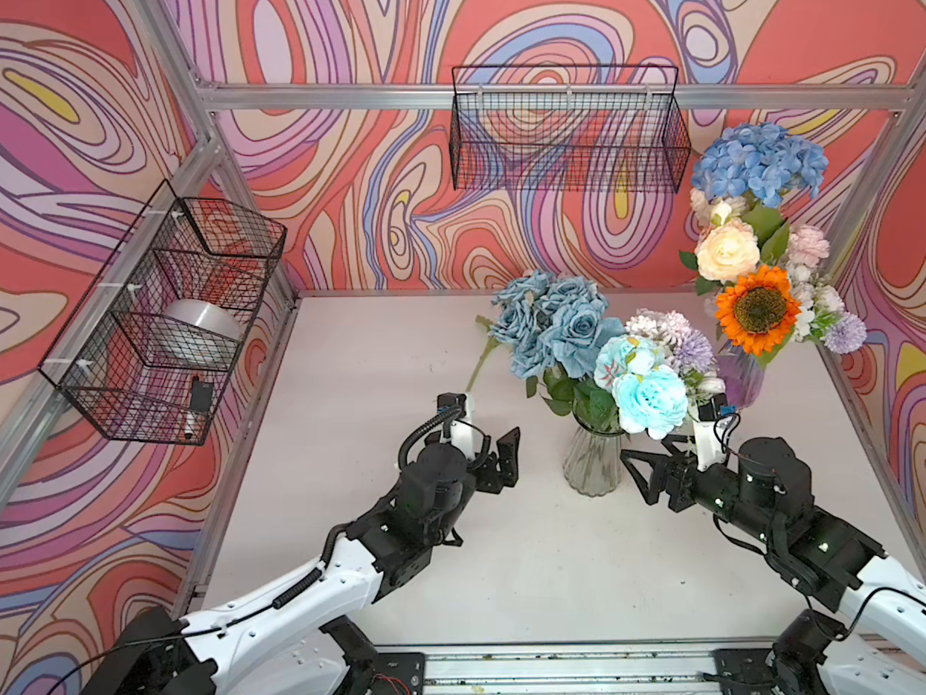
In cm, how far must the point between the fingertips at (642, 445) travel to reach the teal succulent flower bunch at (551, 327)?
23.1
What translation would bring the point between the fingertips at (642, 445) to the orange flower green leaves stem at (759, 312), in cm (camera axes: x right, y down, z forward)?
12.7, -18.1, -8.4
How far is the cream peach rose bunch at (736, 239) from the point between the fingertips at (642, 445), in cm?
30.7
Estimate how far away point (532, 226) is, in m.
1.166
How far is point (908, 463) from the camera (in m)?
0.967
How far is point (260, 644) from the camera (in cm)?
46.1
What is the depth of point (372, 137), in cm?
100.1
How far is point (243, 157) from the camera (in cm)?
101.3
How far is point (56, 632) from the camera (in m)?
0.634
